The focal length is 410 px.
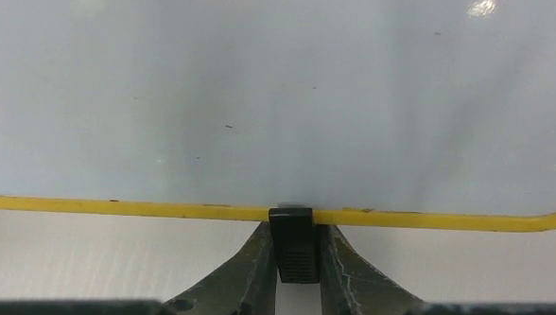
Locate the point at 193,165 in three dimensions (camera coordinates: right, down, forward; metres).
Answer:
(-0.025, 0.002, 0.123)

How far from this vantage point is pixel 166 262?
156mm

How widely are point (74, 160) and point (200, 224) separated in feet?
0.167

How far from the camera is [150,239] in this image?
16.0 centimetres

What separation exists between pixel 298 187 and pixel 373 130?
3.0cm

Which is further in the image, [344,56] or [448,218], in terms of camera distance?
[448,218]

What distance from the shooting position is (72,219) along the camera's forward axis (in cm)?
16.8

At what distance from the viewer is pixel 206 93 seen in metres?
0.111

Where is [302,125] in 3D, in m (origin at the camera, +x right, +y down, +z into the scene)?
(0.007, -0.009, 0.112)

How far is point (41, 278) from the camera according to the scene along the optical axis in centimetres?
16.4

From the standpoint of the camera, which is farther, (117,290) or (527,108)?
(117,290)

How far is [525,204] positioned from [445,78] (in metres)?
0.049

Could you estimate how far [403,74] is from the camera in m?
0.100

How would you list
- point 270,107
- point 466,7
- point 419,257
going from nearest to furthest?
point 466,7 < point 270,107 < point 419,257

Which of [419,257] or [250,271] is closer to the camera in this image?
[250,271]

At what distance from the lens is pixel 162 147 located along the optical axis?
0.398 ft

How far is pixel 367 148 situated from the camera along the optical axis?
0.113 metres

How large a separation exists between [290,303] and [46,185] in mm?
90

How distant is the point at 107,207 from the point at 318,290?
0.253 feet

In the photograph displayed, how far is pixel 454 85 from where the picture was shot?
99 millimetres

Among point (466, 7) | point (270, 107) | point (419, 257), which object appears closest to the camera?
point (466, 7)

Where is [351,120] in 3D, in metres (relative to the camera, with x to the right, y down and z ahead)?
(0.020, -0.010, 0.109)

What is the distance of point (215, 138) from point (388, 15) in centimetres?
5.6
